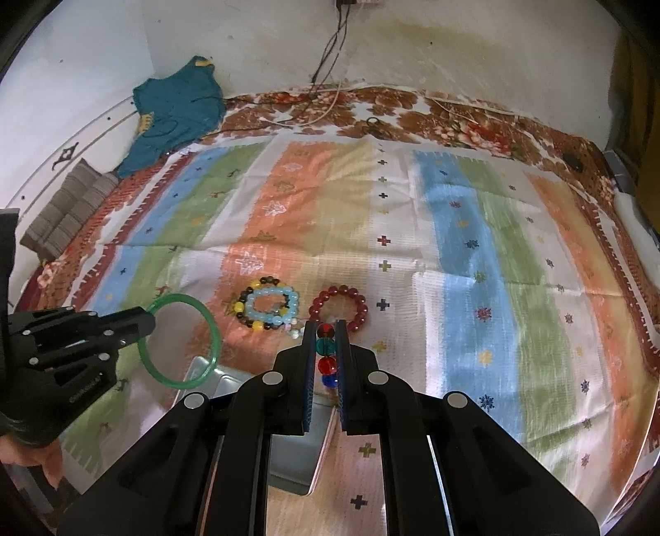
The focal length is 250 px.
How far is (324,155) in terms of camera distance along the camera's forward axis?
0.531 meters

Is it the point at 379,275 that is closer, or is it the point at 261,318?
the point at 261,318

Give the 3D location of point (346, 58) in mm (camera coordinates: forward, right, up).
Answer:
(671, 61, 751)

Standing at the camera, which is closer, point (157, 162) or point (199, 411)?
point (199, 411)

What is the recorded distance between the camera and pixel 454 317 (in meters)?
0.285

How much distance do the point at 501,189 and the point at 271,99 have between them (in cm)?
81.1

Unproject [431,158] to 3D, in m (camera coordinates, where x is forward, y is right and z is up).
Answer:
(0.525, 0.242, 0.264)

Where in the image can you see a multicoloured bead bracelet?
[325,351]

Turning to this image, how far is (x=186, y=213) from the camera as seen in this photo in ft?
1.438

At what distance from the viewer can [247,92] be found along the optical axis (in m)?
0.822

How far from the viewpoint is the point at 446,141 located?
58.9 cm

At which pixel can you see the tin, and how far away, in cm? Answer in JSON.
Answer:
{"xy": [288, 453], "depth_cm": 20.0}

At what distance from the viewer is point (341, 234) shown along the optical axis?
14.88 inches

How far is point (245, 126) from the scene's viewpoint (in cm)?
69.0

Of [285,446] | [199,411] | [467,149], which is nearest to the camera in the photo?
[199,411]

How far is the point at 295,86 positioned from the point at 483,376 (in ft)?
3.431

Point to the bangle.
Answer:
[210,325]

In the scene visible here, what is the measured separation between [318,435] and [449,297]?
0.749ft

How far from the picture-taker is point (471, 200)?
42.3 cm

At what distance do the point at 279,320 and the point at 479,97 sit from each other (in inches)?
38.90
